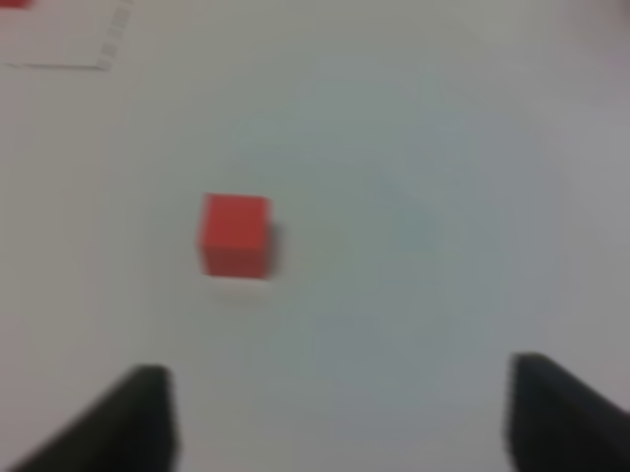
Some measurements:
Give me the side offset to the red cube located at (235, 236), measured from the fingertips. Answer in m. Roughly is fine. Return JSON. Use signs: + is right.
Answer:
{"right_m": -0.05}
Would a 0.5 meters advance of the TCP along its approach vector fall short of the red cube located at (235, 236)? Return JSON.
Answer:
{"estimate": false}
